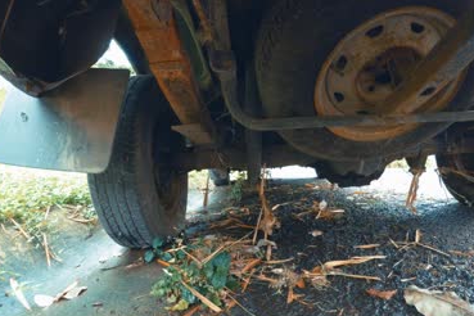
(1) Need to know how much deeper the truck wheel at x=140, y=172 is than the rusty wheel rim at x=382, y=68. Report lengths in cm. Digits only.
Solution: 31.5
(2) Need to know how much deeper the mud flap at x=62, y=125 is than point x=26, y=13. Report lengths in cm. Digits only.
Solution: 18.1
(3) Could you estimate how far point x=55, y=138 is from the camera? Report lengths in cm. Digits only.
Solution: 116.4
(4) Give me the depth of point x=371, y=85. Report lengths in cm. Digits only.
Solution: 109.1
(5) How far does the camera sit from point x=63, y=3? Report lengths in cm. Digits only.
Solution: 105.0
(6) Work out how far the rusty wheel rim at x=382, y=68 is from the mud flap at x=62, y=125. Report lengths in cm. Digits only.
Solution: 95.3
